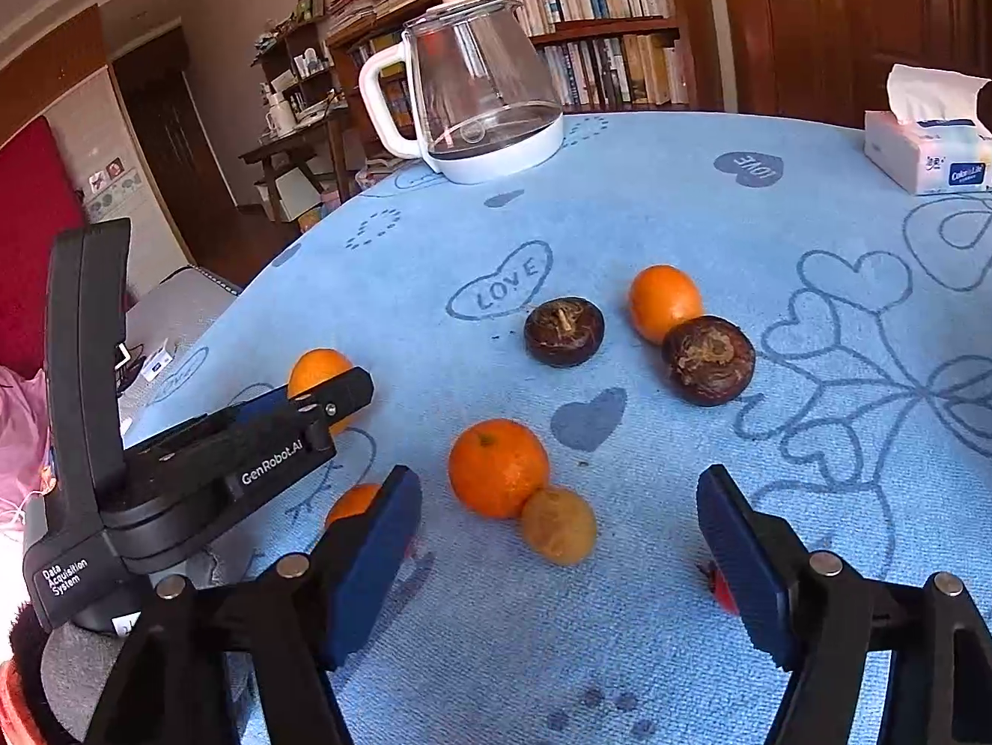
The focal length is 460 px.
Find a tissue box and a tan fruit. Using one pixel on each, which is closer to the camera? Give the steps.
Tissue box: pixel (927, 155), depth: about 24.5 cm
Tan fruit: pixel (558, 524), depth: about 14.8 cm
Depths: 14.8 < 24.5
Answer: tan fruit
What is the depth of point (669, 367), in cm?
19.1
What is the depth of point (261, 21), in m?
2.082
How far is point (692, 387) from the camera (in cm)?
18.5
